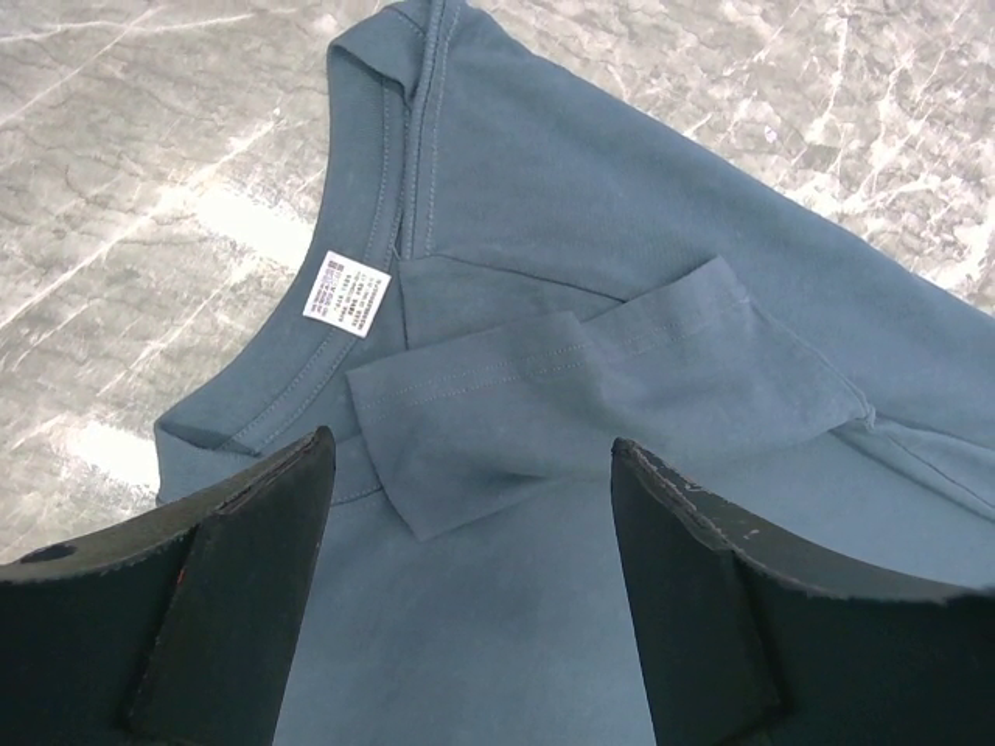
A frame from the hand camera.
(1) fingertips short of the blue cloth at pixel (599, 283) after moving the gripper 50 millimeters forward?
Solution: Yes
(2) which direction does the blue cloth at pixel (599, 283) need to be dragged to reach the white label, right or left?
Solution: Left
